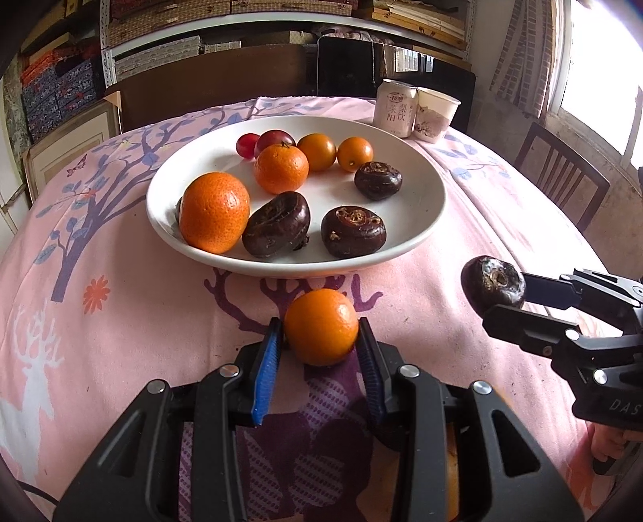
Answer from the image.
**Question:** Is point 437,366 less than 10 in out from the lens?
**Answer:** Yes

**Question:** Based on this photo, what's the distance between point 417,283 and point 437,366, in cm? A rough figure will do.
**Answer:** ~6 cm

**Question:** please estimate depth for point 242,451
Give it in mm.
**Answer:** I'd estimate 88 mm.

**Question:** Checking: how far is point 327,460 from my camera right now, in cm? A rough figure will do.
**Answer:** About 9 cm from the camera.

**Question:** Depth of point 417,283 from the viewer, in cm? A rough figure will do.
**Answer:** Estimated at 16 cm.

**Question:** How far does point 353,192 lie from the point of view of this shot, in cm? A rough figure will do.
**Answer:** Depth: 21 cm.

